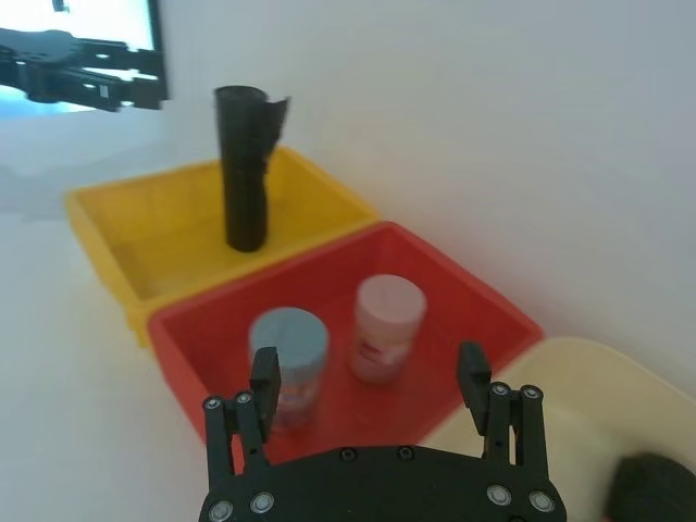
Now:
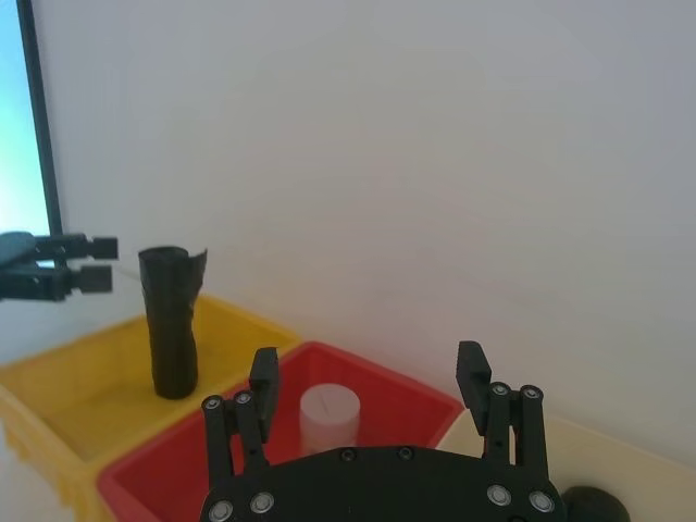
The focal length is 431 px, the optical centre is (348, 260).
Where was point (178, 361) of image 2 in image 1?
[249, 215]
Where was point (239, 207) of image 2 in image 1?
[338, 50]
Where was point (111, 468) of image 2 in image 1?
[161, 313]
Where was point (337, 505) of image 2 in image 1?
on the gripper
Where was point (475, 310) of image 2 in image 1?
[595, 228]
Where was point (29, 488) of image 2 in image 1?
[106, 305]
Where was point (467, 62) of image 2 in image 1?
out of view
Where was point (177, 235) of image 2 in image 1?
[270, 75]
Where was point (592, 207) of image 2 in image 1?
out of view
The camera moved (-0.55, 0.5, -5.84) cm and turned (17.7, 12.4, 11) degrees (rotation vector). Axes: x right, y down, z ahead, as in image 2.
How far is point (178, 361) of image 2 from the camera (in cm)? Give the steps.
Same point in image 1: (249, 215)
Lens distortion: small
Corrected for the turn = (249, 215) rotated by (-17.7, -12.4, -11) degrees = (146, 383)
Disparity in x = 146 - 178 = -32 px
Pixels from centre = 146 - 348 = -202 px
Depth = (focal length · move right - pixels from centre · move ahead) / disparity = (431 · (-0.55) - (-202) · (-5.84)) / (-32) = (-237.05 - 1179.68) / (-32) = -1416.73 / (-32) = 44.3 cm
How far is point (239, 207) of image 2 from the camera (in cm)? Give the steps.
Same point in image 1: (338, 50)
Lens distortion: small
Corrected for the turn = (338, 50) rotated by (-17.7, -12.4, -11) degrees = (222, 206)
Disparity in x = 222 - 239 = -17 px
Pixels from centre = 222 - 348 = -126 px
Depth = (focal length · move right - pixels from centre · move ahead) / disparity = (431 · (-0.55) - (-126) · (-5.84)) / (-17) = (-237.05 - 735.84) / (-17) = -972.89 / (-17) = 57.2 cm
